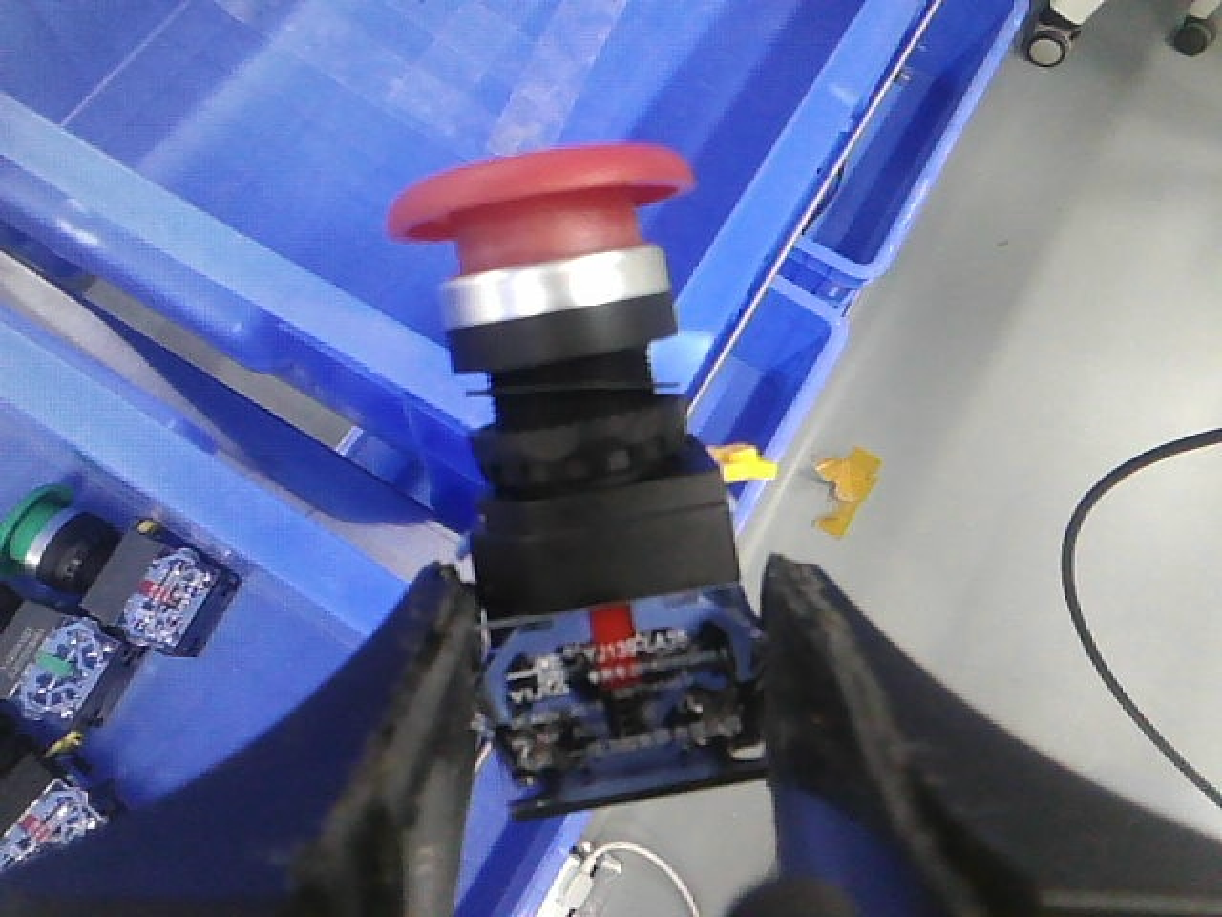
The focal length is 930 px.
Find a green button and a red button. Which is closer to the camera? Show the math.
Green button: pixel (35, 526), depth ≈ 34.3 cm
Red button: pixel (545, 201), depth ≈ 11.5 cm
Comparison: 11.5 < 34.3
Closer: red button
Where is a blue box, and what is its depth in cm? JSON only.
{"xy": [249, 285], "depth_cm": 24.7}
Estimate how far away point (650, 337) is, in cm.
12.1
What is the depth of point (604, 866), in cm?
107.9
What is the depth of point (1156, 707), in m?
1.140
